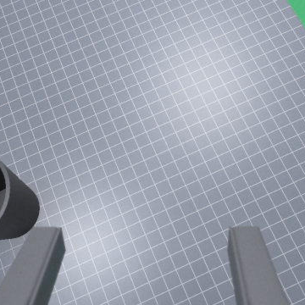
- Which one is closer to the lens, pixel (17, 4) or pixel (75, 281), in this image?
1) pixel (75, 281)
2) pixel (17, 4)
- 1
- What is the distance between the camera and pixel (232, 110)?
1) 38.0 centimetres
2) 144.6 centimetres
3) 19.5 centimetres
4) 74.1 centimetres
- 1
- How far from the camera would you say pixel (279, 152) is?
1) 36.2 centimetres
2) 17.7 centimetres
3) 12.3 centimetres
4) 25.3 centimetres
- 1
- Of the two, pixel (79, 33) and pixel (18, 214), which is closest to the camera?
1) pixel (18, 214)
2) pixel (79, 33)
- 1
